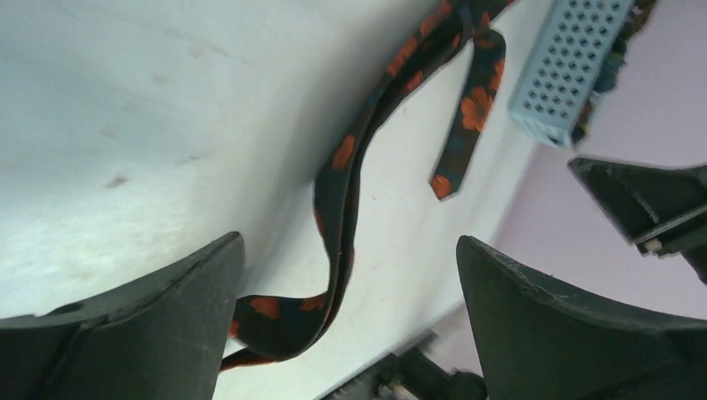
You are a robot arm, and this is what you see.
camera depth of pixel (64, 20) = 0.111 m
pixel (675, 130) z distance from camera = 0.643 m
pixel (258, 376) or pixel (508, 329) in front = pixel (508, 329)
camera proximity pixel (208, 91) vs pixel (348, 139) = pixel (208, 91)
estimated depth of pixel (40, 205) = 0.126 m
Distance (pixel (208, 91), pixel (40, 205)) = 0.075 m
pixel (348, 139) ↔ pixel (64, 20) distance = 0.135 m
